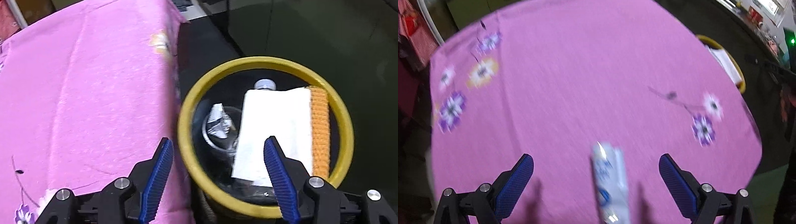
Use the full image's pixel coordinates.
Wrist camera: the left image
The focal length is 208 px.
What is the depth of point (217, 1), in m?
1.26
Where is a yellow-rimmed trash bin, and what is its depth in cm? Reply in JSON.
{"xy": [265, 64], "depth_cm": 31.5}
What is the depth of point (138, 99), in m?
0.22
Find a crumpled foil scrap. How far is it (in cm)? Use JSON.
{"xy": [221, 120], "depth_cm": 30.3}
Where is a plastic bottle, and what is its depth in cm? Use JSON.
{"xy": [265, 84], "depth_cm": 30.4}
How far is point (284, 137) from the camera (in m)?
0.23
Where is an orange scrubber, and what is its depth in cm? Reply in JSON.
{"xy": [320, 129], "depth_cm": 23.4}
